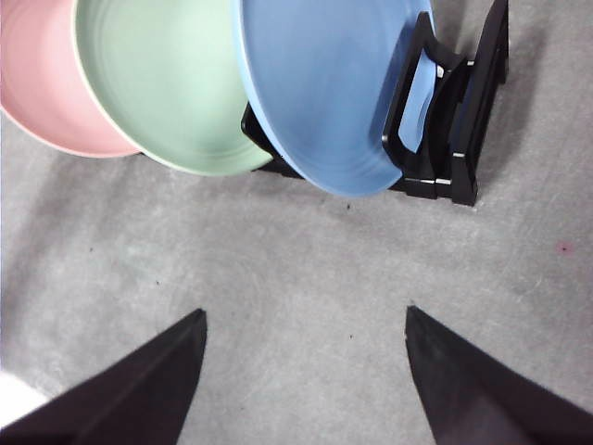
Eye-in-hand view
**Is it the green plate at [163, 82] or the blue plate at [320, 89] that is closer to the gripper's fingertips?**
blue plate

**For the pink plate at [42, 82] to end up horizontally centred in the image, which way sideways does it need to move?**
right

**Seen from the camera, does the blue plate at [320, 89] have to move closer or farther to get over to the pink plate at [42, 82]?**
farther

